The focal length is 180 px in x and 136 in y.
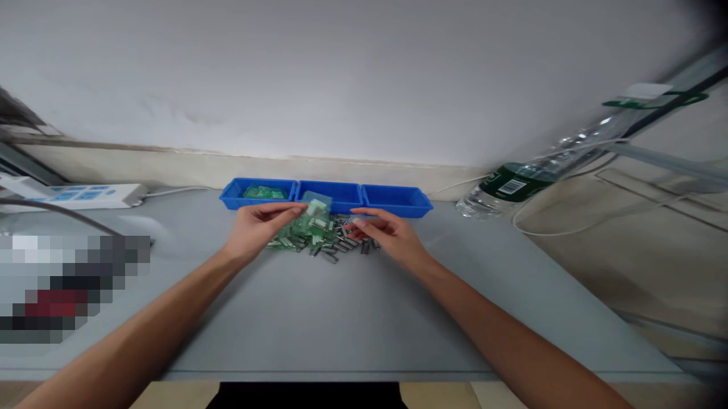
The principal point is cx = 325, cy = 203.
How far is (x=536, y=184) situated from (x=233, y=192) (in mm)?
604

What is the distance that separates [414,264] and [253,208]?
0.793 ft

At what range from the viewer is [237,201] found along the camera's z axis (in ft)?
1.240

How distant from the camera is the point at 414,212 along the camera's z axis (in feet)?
1.306

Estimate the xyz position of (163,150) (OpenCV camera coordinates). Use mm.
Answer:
(-339, -148, 376)

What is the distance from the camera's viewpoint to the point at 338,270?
0.991ft

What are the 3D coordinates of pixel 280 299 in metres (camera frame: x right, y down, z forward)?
(-0.065, 0.186, 0.263)

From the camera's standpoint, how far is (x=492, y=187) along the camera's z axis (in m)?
0.371

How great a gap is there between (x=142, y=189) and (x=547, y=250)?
1.052 metres

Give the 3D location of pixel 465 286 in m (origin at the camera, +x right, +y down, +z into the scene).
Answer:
(0.177, 0.138, 0.226)

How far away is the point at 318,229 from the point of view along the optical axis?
0.338m

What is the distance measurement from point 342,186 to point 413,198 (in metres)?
0.178

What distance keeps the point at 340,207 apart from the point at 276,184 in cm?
17.2

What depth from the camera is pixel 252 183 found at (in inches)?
16.90

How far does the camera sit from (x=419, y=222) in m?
0.480

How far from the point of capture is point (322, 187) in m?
0.439

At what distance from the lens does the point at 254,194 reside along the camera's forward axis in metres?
0.407
